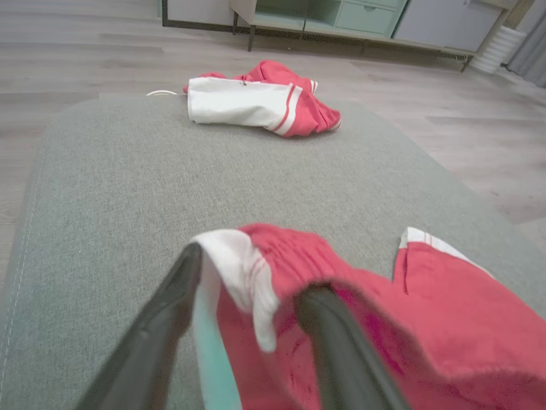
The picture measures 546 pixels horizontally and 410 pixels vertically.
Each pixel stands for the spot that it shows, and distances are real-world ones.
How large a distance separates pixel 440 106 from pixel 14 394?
2.121 m

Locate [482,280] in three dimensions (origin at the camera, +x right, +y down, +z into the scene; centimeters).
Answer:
(14.7, 5.3, 20.7)

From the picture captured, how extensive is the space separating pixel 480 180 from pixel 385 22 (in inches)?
51.99

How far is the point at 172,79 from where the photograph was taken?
127.7cm

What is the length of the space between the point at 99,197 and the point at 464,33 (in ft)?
9.467

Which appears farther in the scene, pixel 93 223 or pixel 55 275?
pixel 93 223

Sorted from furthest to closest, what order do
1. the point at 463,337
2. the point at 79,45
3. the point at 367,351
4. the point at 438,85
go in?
the point at 438,85
the point at 79,45
the point at 463,337
the point at 367,351

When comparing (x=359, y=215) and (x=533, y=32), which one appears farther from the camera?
(x=533, y=32)

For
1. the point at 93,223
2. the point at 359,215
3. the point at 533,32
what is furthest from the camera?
the point at 533,32

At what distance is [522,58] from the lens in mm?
3151

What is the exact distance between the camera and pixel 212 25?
192.2 cm

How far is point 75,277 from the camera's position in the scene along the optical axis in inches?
6.78

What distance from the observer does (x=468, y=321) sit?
0.186 m

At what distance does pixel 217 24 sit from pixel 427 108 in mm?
1427

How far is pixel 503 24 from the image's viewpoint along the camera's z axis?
259.1 centimetres

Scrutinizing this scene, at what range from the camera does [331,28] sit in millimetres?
1862

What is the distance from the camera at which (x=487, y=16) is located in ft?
7.358

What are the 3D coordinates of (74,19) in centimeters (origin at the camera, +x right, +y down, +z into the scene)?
(-120.1, -113.0, 161.5)

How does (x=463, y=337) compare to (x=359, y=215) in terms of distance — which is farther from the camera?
(x=359, y=215)

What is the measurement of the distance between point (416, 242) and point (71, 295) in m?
0.249

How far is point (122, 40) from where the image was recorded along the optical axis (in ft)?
4.959

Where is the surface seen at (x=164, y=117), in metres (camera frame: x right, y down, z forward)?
(-0.128, -0.103, 0.327)

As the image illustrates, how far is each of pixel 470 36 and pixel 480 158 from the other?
4.982 feet
